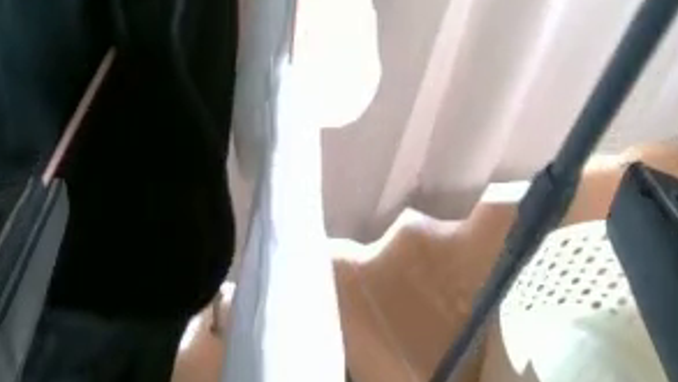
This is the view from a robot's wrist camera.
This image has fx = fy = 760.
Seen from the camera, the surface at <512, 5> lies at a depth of 0.88 m.
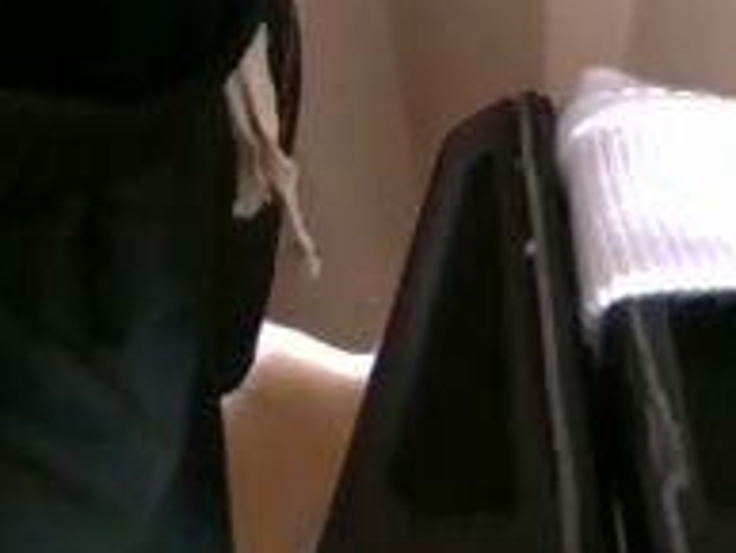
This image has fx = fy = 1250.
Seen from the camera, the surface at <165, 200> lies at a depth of 0.30 m.
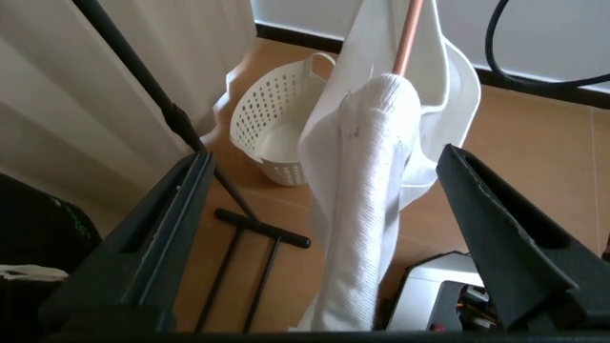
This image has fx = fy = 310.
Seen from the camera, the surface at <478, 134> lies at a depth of 1.27 m.
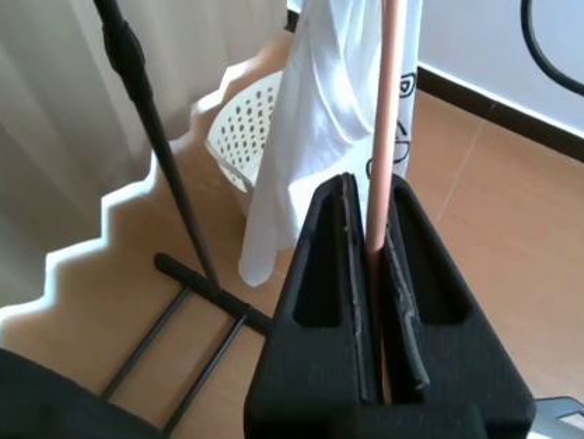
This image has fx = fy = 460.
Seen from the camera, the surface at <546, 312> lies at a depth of 1.08 m.
